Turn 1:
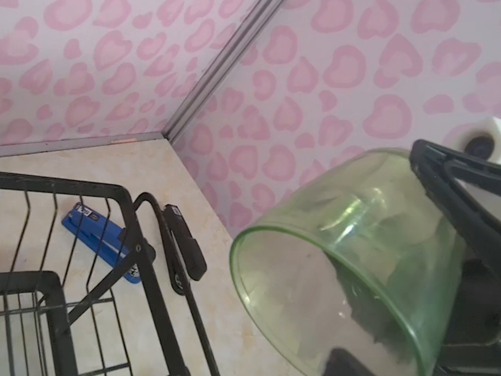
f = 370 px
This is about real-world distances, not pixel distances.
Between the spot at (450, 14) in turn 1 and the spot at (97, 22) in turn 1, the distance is 537 mm.
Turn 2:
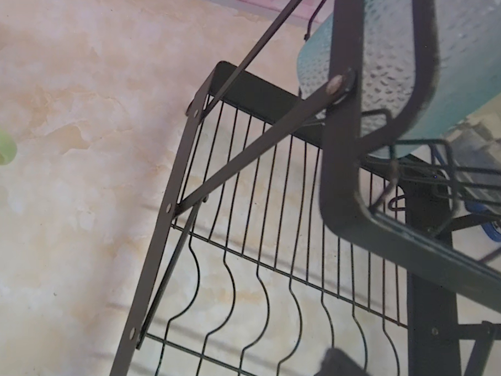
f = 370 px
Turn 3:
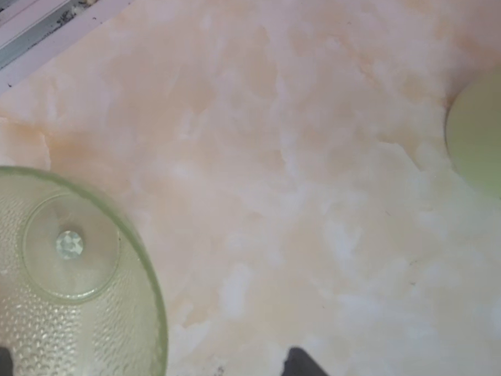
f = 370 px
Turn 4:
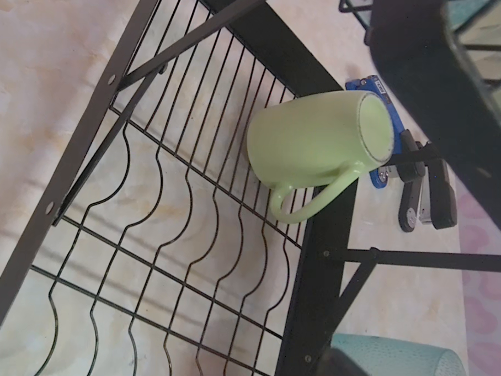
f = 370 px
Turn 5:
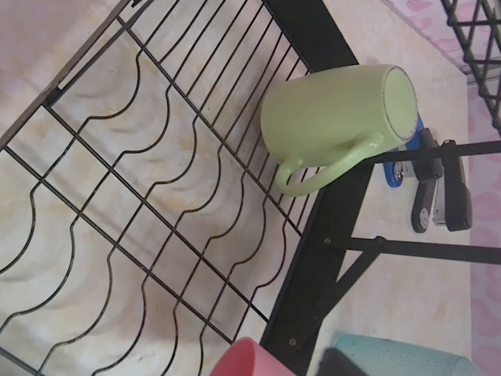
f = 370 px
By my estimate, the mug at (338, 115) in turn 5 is 330 mm from the camera.
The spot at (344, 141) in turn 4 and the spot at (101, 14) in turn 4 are 230 mm apart.
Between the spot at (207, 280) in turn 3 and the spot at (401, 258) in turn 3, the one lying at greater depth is the spot at (401, 258) in turn 3.
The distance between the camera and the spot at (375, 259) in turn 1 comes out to 156 mm.
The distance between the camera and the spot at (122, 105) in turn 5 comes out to 279 mm.
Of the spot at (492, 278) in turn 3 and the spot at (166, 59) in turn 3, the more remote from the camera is the spot at (492, 278) in turn 3.
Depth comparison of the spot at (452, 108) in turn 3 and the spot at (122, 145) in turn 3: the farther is the spot at (452, 108) in turn 3.
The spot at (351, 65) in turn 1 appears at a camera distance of 727 mm.
